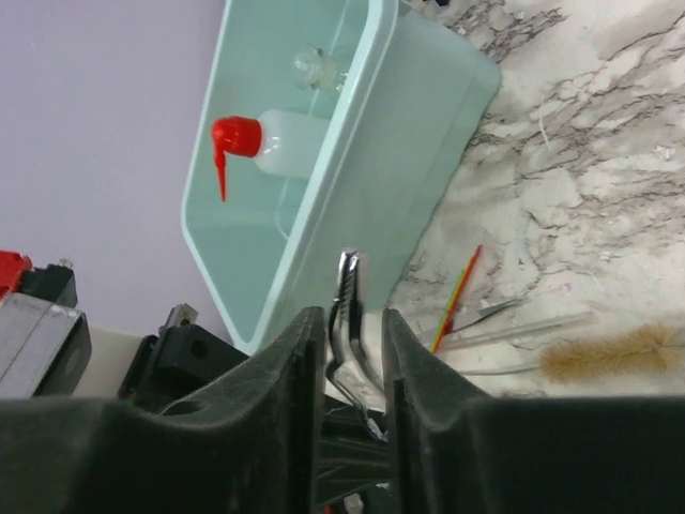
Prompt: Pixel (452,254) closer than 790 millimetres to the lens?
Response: yes

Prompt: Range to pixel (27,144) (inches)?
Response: 24.7 inches

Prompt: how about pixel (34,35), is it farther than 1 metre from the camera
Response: no

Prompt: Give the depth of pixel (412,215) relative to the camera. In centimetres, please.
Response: 37.7 centimetres

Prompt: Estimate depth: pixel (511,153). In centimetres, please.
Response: 33.8 centimetres

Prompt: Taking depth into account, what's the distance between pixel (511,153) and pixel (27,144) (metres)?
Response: 0.613 metres

